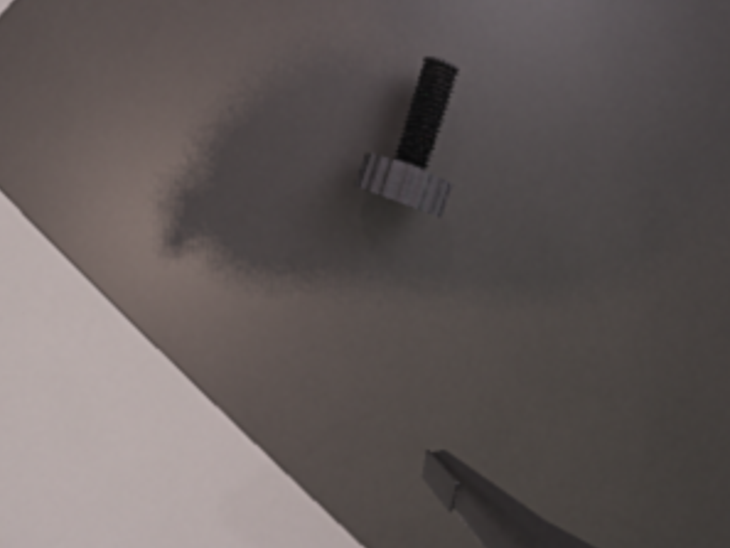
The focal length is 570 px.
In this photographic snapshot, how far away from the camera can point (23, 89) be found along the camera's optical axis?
0.707 feet

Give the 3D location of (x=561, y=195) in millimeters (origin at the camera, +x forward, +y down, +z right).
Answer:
(273, -39, 98)

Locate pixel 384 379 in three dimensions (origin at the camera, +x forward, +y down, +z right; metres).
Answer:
(0.276, 0.050, 0.010)

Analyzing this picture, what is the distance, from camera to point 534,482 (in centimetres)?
30.7

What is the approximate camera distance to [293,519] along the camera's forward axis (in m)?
1.102

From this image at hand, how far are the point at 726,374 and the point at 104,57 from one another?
389 mm

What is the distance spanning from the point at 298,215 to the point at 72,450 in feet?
3.225

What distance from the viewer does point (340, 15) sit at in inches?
9.35

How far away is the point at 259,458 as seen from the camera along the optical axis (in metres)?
1.057

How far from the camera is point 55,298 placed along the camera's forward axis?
920 millimetres

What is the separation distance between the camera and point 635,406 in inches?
12.18

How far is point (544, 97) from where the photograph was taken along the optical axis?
10.31 inches
